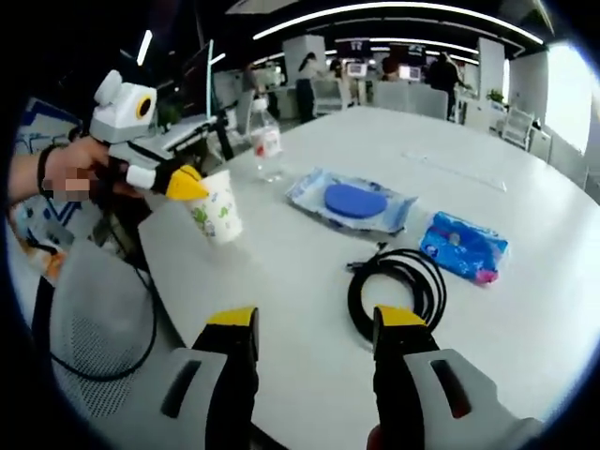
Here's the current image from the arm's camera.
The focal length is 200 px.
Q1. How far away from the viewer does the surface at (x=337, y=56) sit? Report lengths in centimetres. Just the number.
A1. 262.0

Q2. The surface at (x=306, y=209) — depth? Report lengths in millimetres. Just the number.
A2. 333

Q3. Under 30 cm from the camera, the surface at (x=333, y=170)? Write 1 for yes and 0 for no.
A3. 0

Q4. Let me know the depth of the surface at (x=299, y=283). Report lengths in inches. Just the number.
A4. 9.0

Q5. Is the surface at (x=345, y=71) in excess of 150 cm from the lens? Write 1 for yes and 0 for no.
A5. 1

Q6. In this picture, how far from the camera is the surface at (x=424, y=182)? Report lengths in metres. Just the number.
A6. 0.353

